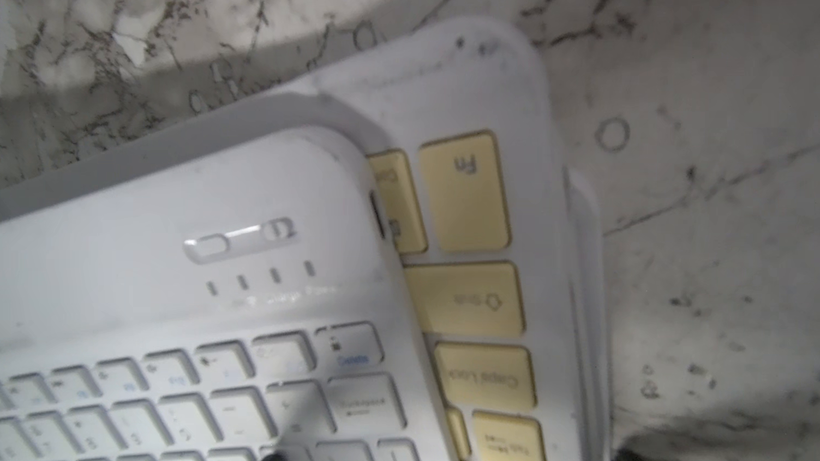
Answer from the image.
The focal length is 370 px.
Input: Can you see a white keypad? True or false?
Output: True.
